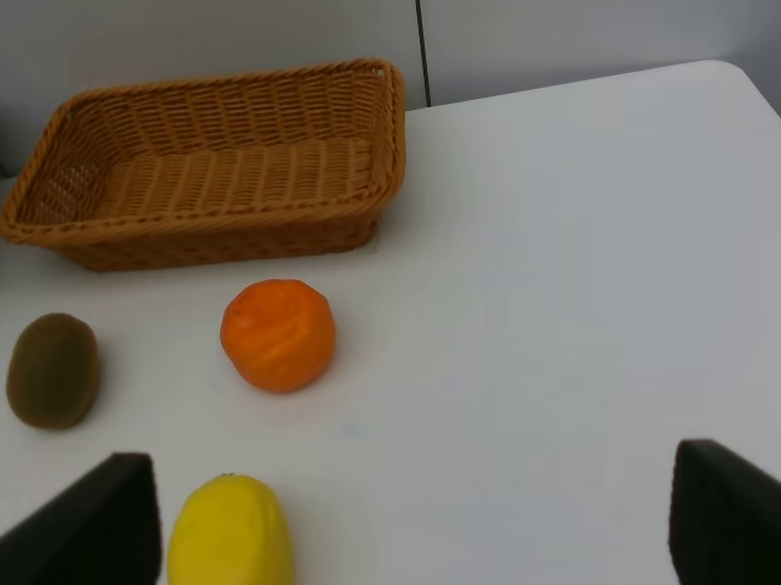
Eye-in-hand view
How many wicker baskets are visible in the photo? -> One basket
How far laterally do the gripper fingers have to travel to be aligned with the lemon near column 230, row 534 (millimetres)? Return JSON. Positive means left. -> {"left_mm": 73}
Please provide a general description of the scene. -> A brown woven basket rests near the back of a white table, with a plain grey surface behind it. An orange rounded item, a brown oval item and a yellow rounded item lie on the table in front of it. Two dark, blurred shapes appear at the lower left and lower right edges of the view.
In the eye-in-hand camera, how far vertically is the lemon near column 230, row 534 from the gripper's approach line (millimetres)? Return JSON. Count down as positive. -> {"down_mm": 165}
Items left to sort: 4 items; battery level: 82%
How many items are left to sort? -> There are 4 items left to sort.
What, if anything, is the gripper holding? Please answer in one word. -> Nothing
